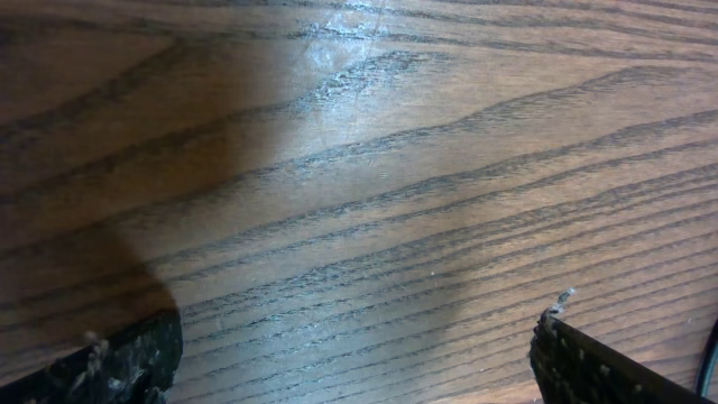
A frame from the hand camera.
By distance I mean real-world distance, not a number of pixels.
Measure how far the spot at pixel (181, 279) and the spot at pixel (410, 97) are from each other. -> 0.076 m
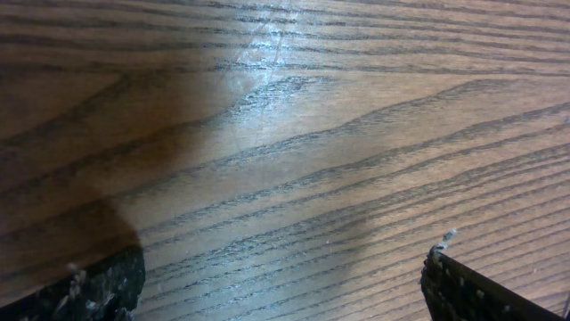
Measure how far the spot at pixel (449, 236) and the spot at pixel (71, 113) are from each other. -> 0.159 m
